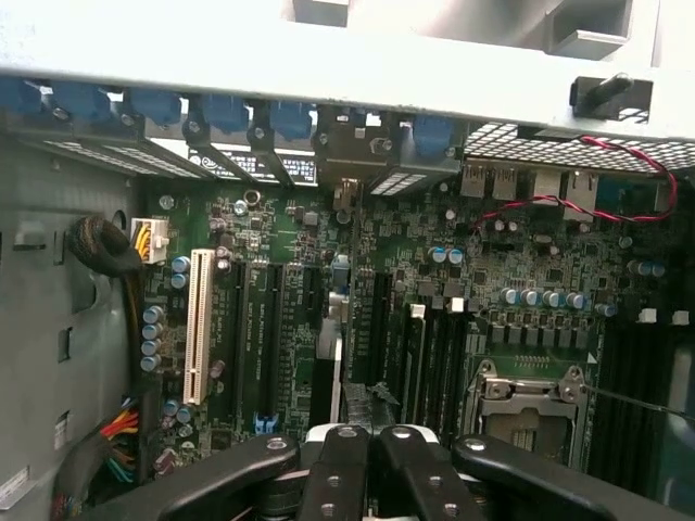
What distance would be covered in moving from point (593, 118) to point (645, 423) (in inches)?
9.78

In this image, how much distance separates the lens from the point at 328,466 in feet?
0.30

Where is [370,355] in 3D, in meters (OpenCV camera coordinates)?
(0.014, 0.053, 0.251)

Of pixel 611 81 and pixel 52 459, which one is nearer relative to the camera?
pixel 611 81

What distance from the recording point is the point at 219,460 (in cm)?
9.3

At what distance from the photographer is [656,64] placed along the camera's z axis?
10.69 inches

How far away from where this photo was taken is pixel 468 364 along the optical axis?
0.26 m

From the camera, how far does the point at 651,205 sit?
23.5 centimetres

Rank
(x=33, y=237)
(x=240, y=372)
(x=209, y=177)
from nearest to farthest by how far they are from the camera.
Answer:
(x=33, y=237) → (x=209, y=177) → (x=240, y=372)

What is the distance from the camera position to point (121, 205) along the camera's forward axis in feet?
0.74

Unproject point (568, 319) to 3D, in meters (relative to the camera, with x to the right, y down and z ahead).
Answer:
(0.134, 0.033, 0.257)

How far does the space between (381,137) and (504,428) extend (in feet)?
0.67

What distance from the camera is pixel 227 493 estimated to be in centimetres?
8.6

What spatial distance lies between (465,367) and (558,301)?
68mm

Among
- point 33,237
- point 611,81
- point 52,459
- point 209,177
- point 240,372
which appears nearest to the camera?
point 611,81

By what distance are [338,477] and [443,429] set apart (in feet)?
0.61

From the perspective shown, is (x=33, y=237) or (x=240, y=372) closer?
(x=33, y=237)

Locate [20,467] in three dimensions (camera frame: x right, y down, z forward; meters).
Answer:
(-0.125, 0.078, 0.162)

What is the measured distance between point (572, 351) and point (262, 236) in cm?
19.9

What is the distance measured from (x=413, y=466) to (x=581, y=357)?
213 millimetres

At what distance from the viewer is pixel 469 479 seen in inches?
3.80

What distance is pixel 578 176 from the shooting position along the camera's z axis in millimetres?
221
